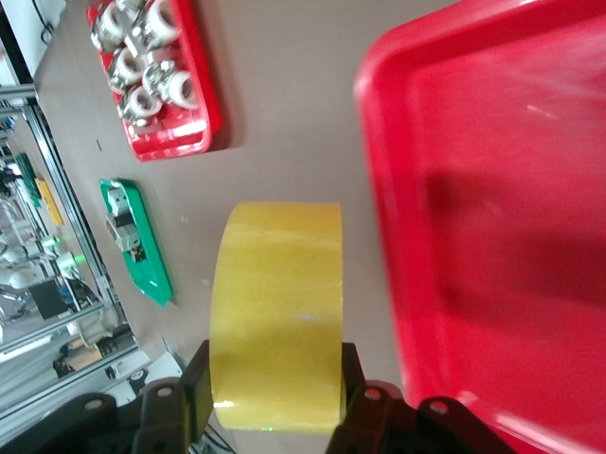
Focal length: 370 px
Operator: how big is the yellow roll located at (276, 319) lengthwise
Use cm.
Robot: About 8.8 cm.
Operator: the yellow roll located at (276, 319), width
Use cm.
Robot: About 4.6 cm.
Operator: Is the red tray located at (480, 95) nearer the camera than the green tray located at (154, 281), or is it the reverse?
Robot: The red tray.
